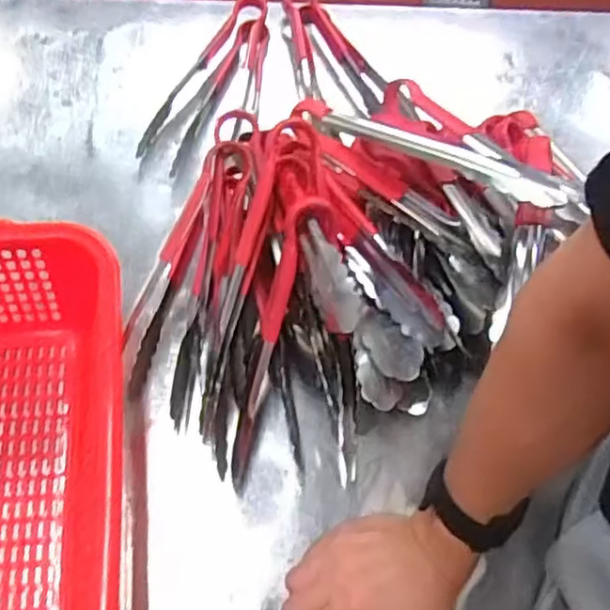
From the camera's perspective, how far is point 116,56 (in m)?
0.772

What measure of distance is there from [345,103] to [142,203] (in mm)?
240

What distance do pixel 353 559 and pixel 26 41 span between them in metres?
0.642

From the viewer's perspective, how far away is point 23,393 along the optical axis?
59.0 centimetres

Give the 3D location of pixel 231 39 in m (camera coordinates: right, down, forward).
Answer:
(-0.084, -0.303, 0.759)

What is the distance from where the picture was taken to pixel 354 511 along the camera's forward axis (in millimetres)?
589

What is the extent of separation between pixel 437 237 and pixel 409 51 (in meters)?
0.366

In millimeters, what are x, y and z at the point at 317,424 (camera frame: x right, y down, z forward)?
(10, 105, 617)

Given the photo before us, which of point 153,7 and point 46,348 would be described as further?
point 153,7

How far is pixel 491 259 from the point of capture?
0.586 m

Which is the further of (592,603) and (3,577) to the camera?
(3,577)

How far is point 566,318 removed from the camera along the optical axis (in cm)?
35.3

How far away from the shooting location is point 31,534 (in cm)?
55.0

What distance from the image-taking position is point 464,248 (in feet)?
1.917

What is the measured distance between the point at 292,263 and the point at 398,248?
11.1cm

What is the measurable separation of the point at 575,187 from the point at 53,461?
1.535 feet

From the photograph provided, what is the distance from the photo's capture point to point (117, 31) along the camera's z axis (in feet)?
2.523

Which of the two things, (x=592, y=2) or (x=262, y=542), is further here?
(x=592, y=2)

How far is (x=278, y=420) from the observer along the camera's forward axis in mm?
600

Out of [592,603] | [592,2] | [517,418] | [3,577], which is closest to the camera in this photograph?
[517,418]

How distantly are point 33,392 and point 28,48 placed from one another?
406mm

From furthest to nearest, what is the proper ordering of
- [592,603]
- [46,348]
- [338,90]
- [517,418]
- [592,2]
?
1. [592,2]
2. [338,90]
3. [46,348]
4. [592,603]
5. [517,418]

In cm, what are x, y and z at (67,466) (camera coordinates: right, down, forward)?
(-19.9, 13.4, 57.1)
